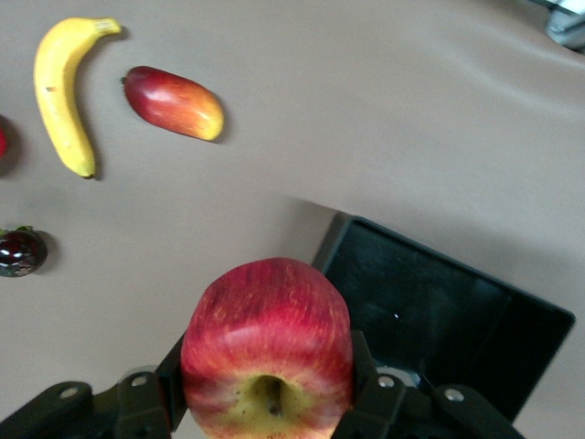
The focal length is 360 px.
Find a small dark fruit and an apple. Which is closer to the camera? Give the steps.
Small dark fruit: at (18, 251), depth ≈ 43.3 cm
Apple: at (268, 353), depth ≈ 12.0 cm
Comparison: 12.0 < 43.3
Closer to the camera: apple
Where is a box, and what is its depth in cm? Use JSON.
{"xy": [429, 302], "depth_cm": 52.7}
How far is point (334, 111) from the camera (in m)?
0.467
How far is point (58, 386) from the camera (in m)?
0.105
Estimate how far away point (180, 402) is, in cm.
13.1
